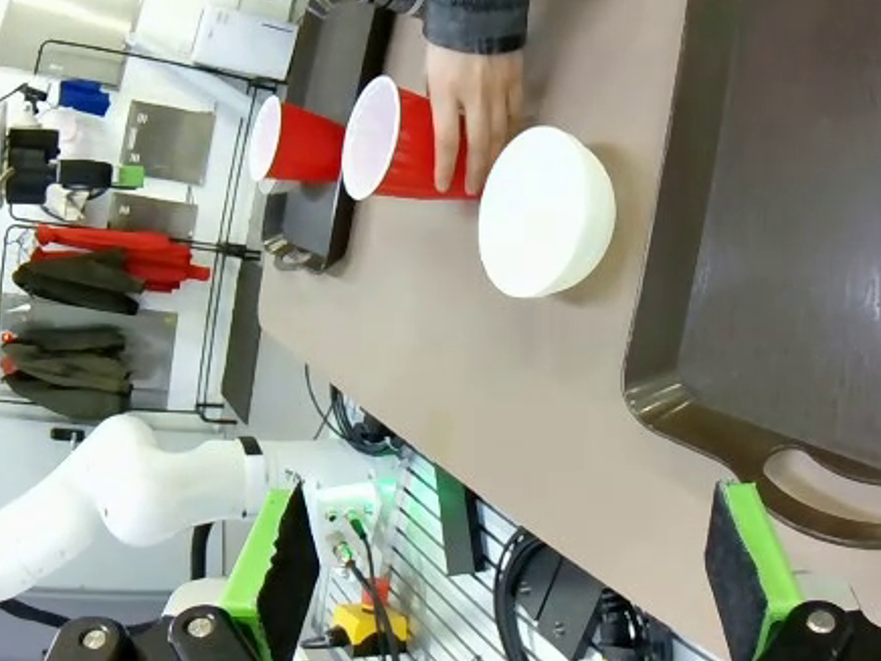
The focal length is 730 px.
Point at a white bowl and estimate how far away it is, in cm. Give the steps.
Location: (546, 221)
Endpoints: (547, 128), (547, 294)
Span in the image = 294 - 128 = 166 px
Actual span ≈ 10.7 cm
Depth = focal length * actual span / span in the image = 730 * 10.7 / 166 = 47.1 cm
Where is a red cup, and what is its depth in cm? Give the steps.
Location: (296, 144)
Endpoints: (297, 108), (297, 180)
Span in the image = 180 - 108 = 72 px
Actual span ≈ 8.1 cm
Depth = focal length * actual span / span in the image = 730 * 8.1 / 72 = 82.1 cm
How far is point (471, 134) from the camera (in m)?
0.533
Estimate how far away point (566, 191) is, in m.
0.441
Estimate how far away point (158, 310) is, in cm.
400.6
